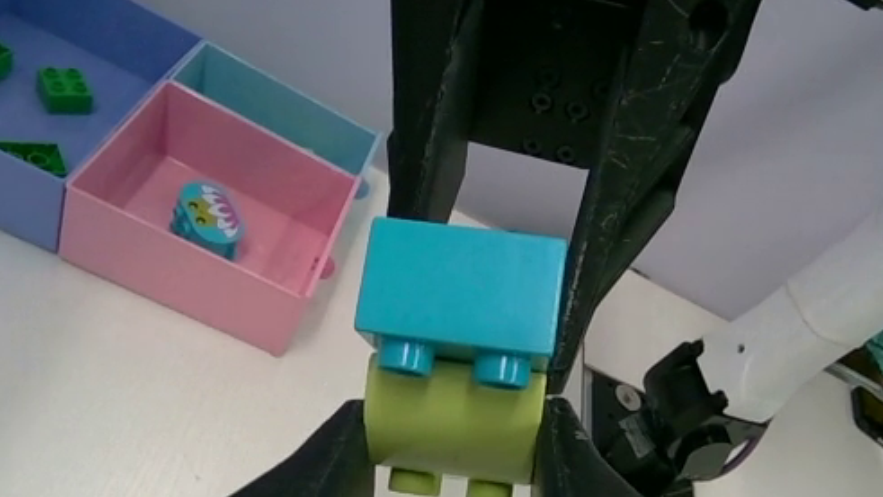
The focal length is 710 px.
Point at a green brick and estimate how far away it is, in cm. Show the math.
Pixel: (65, 92)
Opposite edges: (63, 113), (66, 70)
Apparent size = √((66 - 63)² + (113 - 70)²) = 43 px
True size ≈ 3.5 cm
Distance = focal length × true size / apparent size = 710 × 3.5 / 43 = 57.8 cm
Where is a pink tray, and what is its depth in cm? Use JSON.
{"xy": [294, 200], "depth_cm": 59.6}
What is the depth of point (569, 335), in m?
0.148
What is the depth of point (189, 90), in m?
0.537
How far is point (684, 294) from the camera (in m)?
0.857
